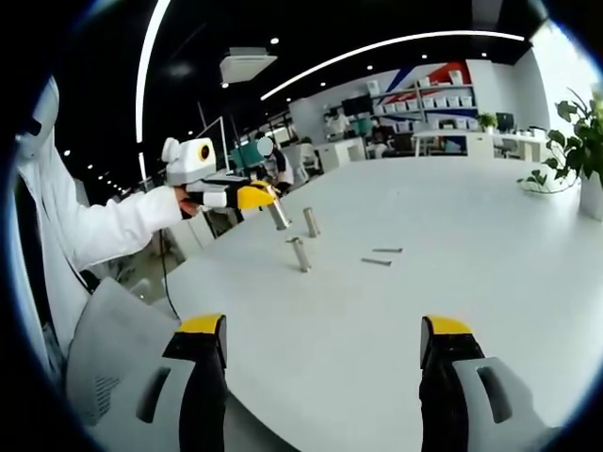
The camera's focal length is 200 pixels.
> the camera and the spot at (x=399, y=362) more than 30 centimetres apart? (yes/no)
no
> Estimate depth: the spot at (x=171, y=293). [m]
0.380 metres
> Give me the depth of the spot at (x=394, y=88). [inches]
160.2 inches
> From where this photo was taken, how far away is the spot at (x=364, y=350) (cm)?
18.0 centimetres
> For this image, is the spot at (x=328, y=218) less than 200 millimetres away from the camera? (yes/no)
no
